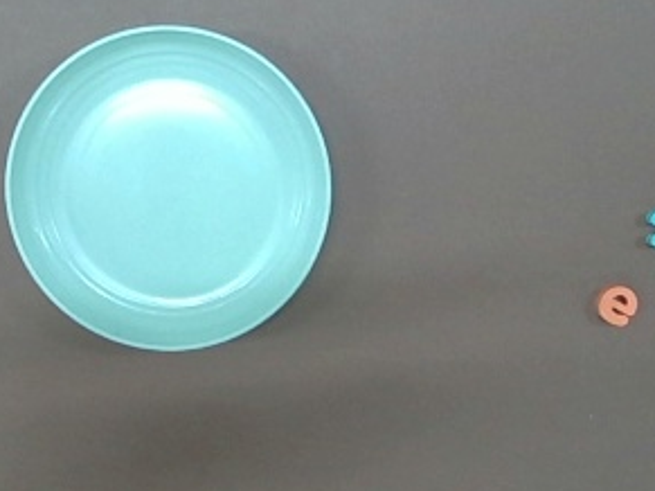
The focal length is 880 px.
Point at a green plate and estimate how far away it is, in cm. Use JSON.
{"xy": [165, 188], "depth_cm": 54.8}
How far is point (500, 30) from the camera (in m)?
0.546
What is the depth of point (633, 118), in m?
0.556
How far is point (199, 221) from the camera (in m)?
0.551
